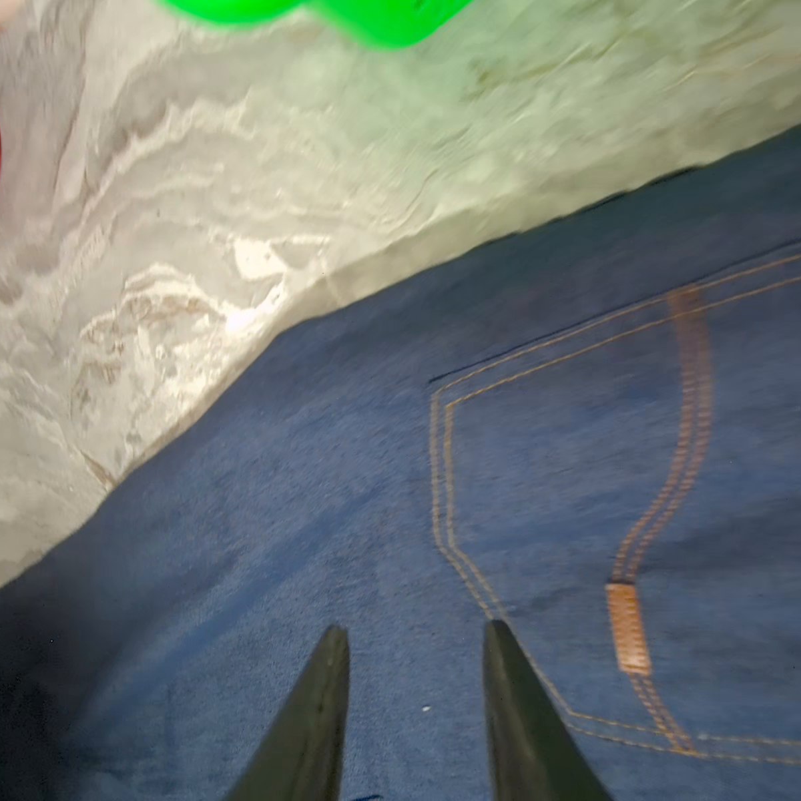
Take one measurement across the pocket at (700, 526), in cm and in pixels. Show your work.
Physical size ≈ 14.8 cm
Edge pixels: (666, 294), (736, 760)
Size in pixels = √((736 − 666)² + (760 − 294)²) = 471 px
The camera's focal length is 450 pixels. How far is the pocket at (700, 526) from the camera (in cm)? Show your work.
Distance = focal length × physical size / size in pixels = 450 × 14.8 / 471 = 14.1 cm
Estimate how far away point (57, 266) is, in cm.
29.9
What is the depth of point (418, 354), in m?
0.16
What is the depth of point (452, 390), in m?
0.17
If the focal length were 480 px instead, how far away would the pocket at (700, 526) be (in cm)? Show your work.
Distance = focal length × physical size / size in pixels = 480 × 14.8 / 471 = 15.1 cm
